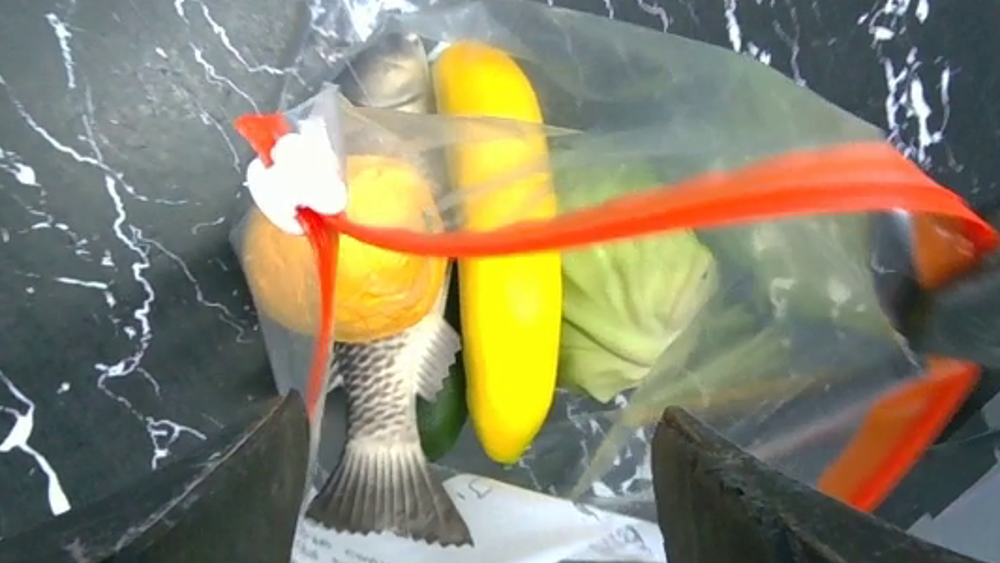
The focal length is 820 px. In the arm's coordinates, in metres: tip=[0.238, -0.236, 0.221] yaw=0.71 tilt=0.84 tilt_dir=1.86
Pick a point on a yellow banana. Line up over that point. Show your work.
Yellow banana: at (531, 331)
Going straight down, the gripper lands at: (342, 332)
Offset right in the image: about 0.063 m
Offset up in the image: about -0.004 m
Image right, in the arm's axes = (cos(yaw), sin(yaw)) = (cos(0.71), sin(0.71)) = (0.758, 0.652)
Image up, in the arm's axes = (-sin(yaw), cos(yaw)) = (-0.652, 0.758)
Move = offset right * image right + offset up * image up = 0.063 * (0.758, 0.652) + (-0.004) * (-0.652, 0.758) = (0.050, 0.038) m
New position = tip + move = (0.238, -0.236) + (0.050, 0.038) = (0.288, -0.198) m
Distance to move = sqrt(0.050^2 + 0.038^2) = 0.063 m
Lined up already (within 0.02 m)? 0.063 >= 0.02, so no
